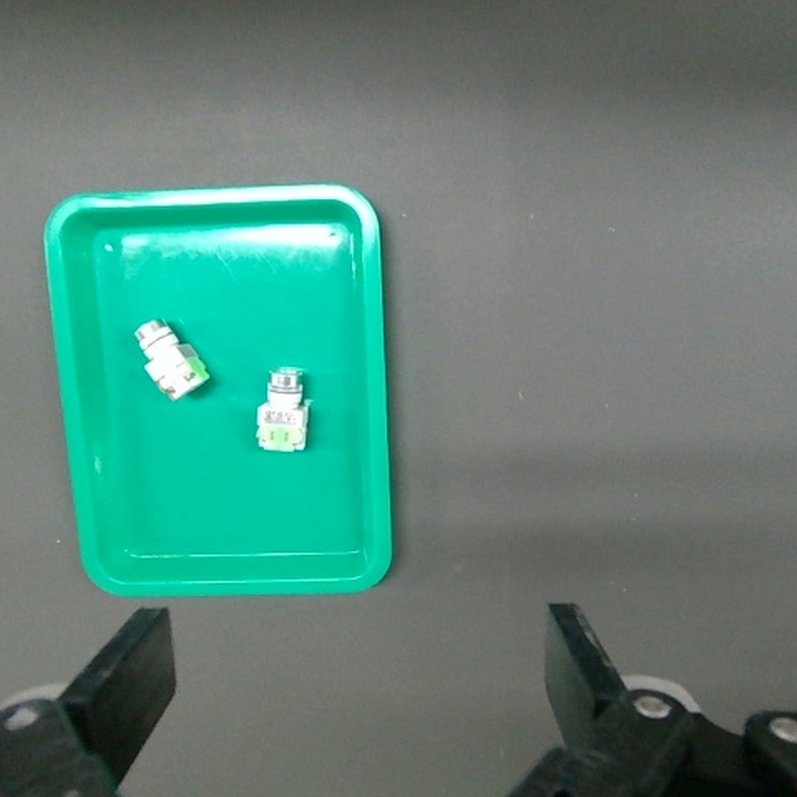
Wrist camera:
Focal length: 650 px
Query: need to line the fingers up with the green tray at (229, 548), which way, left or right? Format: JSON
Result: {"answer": "left"}
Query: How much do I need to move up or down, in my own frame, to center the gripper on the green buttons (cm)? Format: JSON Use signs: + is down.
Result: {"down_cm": -2.8}
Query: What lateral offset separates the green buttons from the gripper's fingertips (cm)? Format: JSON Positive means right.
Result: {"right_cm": -8.6}
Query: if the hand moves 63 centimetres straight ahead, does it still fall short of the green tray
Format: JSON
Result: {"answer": false}
